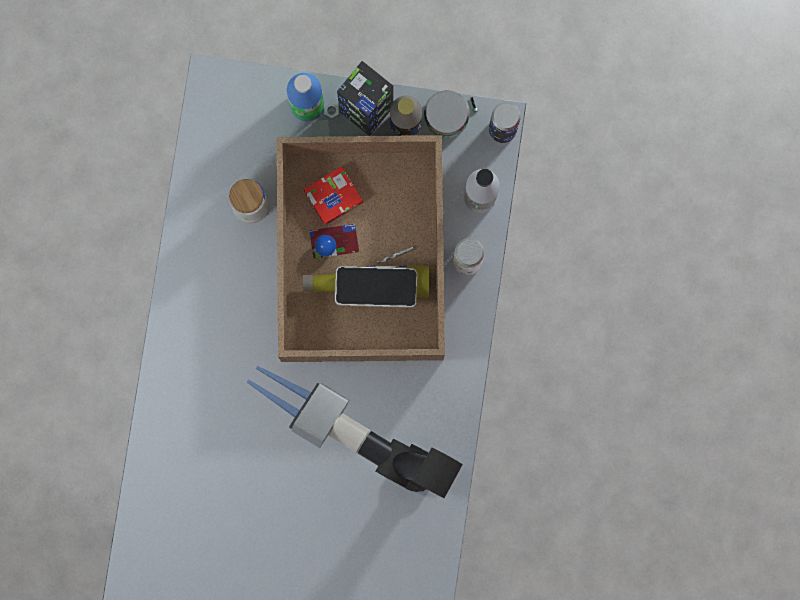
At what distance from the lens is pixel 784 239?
5.149 meters

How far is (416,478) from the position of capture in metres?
3.764

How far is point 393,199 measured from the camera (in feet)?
13.938

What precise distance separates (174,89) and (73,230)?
0.394m

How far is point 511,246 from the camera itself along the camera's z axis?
5.146 metres

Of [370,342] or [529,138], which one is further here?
[529,138]

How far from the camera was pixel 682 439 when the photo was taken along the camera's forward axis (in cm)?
510.0

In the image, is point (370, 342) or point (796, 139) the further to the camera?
point (796, 139)

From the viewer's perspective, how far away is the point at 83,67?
17.027ft

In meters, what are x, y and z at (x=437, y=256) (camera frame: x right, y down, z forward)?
(0.068, -0.079, 4.119)

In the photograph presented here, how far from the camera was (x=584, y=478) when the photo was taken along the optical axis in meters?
5.090

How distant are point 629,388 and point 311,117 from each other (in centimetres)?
123.2

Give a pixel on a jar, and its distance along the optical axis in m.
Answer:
(248, 201), 4.114 m

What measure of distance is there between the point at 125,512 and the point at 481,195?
34.44 inches

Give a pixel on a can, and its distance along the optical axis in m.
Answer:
[468, 256], 4.105 m

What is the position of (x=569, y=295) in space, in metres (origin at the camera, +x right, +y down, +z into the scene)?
(0.381, -0.010, 5.134)

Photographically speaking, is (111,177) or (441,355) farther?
(111,177)

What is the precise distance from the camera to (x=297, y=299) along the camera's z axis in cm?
422.8

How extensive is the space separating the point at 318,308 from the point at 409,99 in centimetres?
43.0
